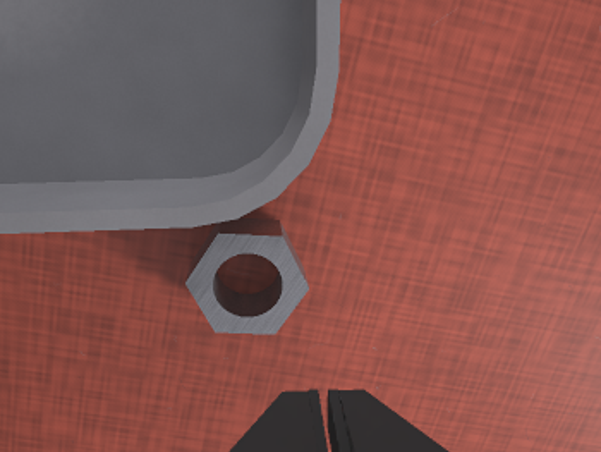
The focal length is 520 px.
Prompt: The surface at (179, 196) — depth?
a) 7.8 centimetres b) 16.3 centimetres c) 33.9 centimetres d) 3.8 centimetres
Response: b

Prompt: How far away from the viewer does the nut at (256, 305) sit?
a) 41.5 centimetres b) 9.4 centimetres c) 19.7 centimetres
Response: c

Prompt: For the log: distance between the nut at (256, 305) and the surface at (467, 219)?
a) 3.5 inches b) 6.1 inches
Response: a

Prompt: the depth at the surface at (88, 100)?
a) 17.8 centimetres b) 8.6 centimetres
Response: a

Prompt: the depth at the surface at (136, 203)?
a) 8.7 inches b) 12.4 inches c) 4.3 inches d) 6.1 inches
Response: d

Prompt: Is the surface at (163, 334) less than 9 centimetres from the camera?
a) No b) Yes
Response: a

